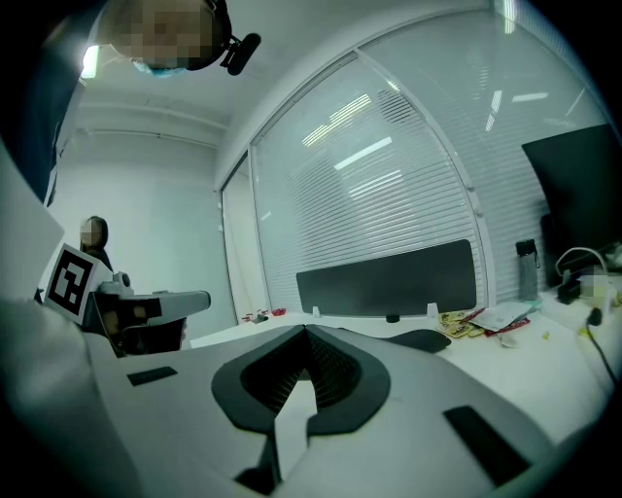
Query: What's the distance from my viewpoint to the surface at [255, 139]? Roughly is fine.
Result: Relative to the camera, the surface at [255, 139] sits at a depth of 127 cm.
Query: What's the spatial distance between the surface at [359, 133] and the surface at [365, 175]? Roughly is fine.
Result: From the surface at [359, 133] to the surface at [365, 175] it is 25 cm.
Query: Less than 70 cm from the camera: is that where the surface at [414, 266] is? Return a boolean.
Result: True
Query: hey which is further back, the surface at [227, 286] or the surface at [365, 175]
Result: Looking at the surface at [227, 286] and the surface at [365, 175], the one further back is the surface at [227, 286].
